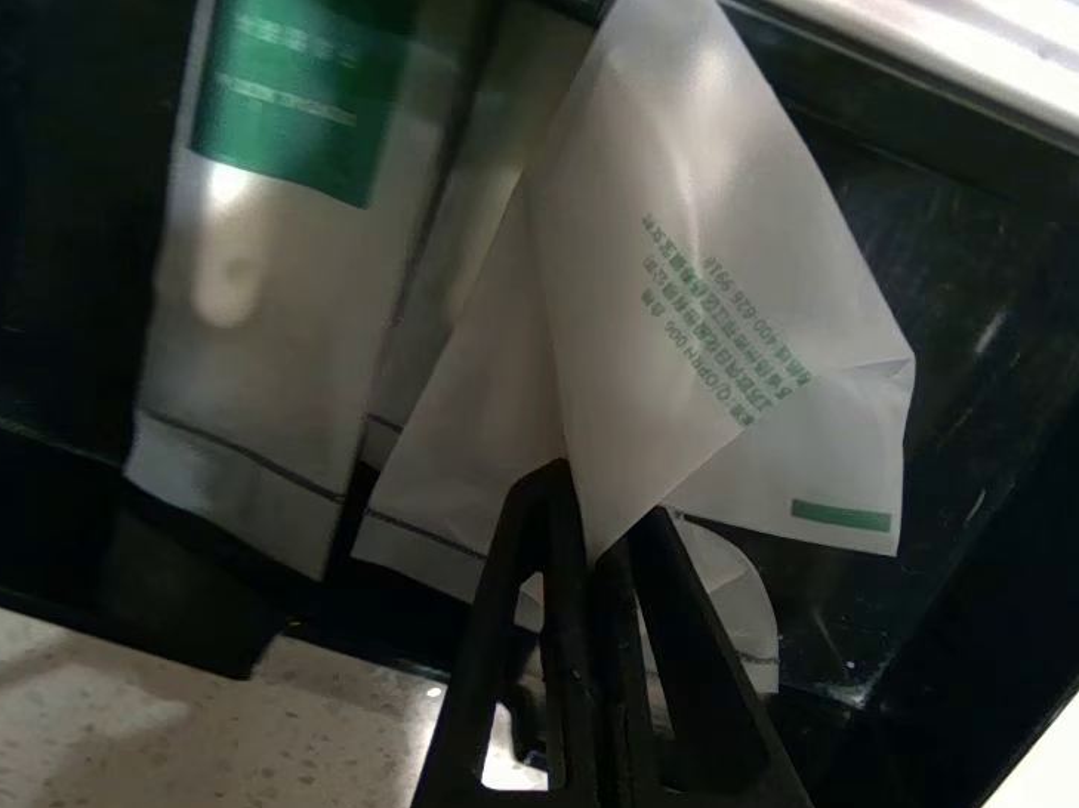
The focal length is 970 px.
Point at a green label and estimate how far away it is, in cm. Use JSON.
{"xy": [304, 61], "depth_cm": 13.0}
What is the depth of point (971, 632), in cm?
17.5
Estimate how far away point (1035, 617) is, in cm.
16.2
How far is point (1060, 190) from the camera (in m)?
0.108
